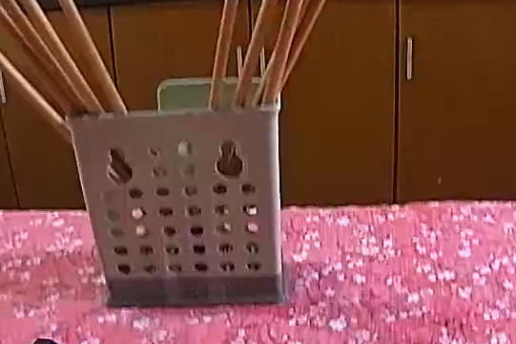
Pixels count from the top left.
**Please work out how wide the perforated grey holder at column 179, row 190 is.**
Approximately 4.9 inches.

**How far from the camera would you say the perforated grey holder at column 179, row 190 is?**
14.0 inches from the camera.

